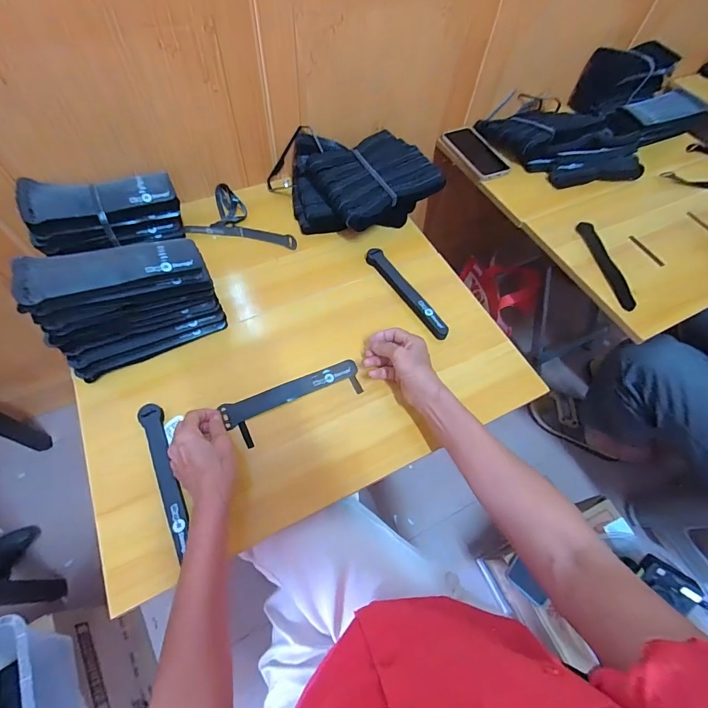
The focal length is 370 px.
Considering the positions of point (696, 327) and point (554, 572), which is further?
point (696, 327)

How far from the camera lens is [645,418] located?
0.662m

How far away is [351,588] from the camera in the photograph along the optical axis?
1.445 ft

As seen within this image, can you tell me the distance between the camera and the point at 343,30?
1.955 feet

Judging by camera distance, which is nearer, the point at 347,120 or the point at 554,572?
the point at 554,572

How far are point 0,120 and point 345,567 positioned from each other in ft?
2.379

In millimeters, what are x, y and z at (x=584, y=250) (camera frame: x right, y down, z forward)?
(429, -193, 697)

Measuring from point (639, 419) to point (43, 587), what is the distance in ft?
4.129

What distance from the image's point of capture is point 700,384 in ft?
1.969

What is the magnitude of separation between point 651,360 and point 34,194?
38.47 inches

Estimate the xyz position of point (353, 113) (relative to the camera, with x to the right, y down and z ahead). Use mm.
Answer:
(-1, -460, 717)

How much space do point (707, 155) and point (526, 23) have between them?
51.8cm

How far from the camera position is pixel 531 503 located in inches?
14.28

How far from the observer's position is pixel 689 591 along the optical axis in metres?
0.613

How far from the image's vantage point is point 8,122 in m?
0.500

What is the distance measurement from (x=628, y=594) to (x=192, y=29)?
0.784 m

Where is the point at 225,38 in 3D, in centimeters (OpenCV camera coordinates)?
(-18.3, -44.8, 53.2)

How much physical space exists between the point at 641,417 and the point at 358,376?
532mm

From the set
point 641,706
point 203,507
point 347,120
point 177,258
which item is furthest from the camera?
point 347,120

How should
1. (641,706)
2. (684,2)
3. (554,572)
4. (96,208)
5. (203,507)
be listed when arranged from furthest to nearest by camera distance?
(684,2)
(96,208)
(203,507)
(554,572)
(641,706)

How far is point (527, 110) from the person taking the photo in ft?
2.922

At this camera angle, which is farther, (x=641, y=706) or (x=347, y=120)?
(x=347, y=120)

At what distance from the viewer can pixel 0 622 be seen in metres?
0.425
